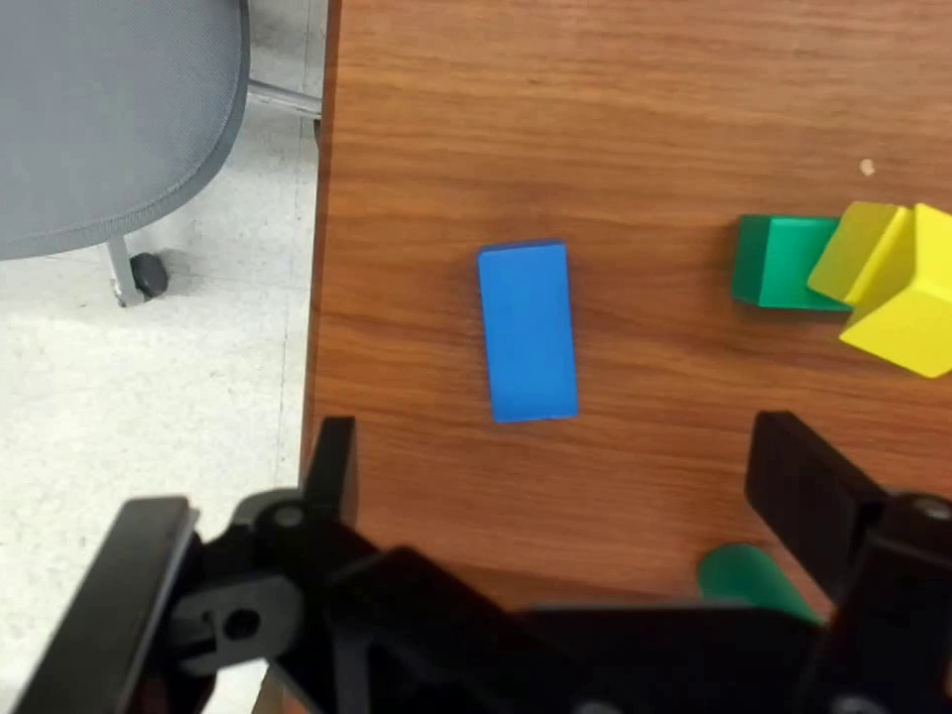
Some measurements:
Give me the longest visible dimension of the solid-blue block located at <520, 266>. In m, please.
approx. 0.061 metres
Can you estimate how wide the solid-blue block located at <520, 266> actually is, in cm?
approx. 2.9 centimetres
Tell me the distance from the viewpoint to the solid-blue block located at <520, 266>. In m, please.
approx. 0.245 metres
